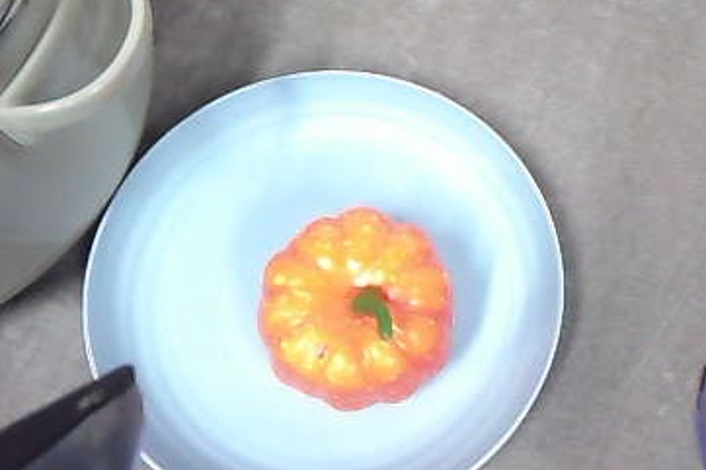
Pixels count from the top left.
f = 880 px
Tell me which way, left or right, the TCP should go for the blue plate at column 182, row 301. Left
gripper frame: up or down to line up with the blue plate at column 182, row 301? Down
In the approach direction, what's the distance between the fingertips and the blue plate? 233mm
